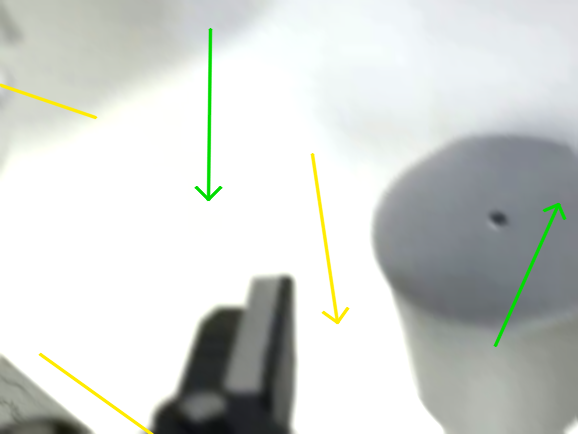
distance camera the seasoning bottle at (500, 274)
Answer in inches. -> 6.4 inches
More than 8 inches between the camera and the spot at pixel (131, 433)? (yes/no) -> Yes
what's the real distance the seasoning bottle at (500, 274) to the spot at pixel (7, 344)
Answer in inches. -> 7.9 inches
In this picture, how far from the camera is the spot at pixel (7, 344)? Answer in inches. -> 12.5 inches
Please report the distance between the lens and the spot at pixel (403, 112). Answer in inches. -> 7.7 inches
